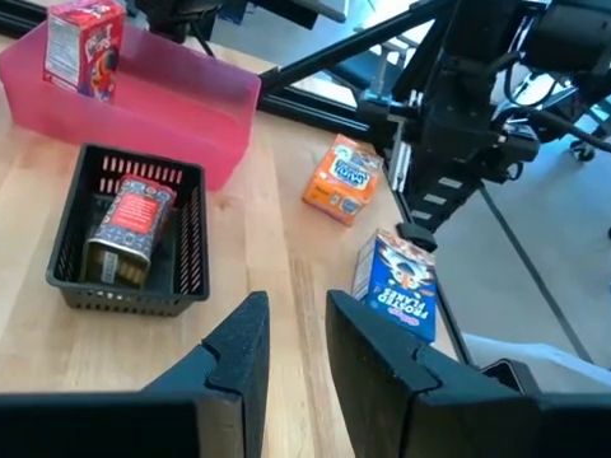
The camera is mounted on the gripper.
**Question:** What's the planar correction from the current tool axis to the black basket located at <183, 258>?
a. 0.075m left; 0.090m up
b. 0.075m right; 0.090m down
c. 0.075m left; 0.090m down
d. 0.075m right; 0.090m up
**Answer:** c

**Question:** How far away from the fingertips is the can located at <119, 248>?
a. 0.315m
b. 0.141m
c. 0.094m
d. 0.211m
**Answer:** d

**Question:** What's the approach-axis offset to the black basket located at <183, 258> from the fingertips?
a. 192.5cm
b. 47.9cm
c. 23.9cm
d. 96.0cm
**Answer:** c

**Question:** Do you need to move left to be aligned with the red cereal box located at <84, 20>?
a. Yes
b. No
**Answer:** a

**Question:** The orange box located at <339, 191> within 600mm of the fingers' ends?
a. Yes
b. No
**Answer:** a

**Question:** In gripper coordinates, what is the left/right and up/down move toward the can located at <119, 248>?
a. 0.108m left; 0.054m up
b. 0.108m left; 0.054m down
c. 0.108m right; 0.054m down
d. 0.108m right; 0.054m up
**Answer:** b

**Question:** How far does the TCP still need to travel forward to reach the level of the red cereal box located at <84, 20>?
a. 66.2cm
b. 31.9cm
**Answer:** b

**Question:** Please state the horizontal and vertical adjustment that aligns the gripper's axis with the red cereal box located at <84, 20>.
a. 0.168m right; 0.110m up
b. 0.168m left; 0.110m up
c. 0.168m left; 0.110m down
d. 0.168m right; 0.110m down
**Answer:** b

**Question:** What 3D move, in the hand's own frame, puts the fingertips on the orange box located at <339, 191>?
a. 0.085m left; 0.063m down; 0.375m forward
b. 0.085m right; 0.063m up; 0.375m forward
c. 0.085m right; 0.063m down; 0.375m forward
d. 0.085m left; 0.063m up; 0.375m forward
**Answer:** c

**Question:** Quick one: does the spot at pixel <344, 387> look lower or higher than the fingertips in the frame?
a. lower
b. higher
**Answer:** a

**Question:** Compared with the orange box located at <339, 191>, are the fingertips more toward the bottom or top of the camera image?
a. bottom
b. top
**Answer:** a

